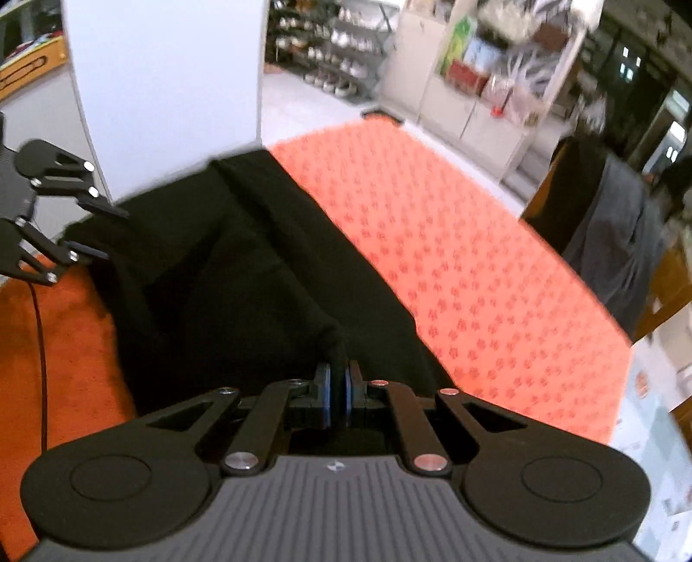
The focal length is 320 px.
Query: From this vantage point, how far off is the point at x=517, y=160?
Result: 214 cm
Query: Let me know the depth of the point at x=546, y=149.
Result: 199 cm
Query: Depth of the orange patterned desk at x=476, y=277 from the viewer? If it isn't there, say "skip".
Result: 42 cm
